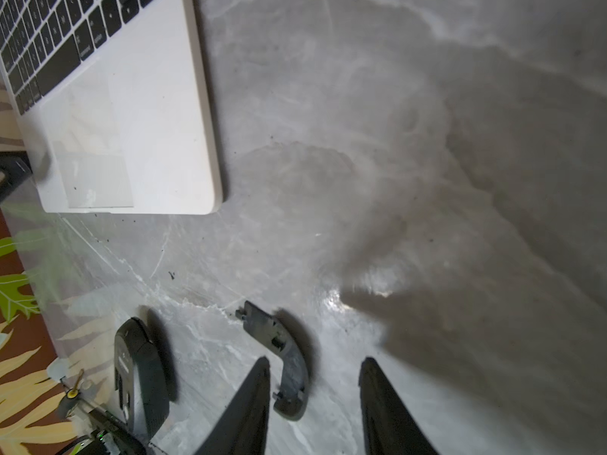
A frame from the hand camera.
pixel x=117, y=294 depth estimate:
26.0 centimetres.
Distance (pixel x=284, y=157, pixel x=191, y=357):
17.2 centimetres.
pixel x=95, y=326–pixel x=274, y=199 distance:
35.4 centimetres.
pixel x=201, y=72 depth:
12.0 centimetres.
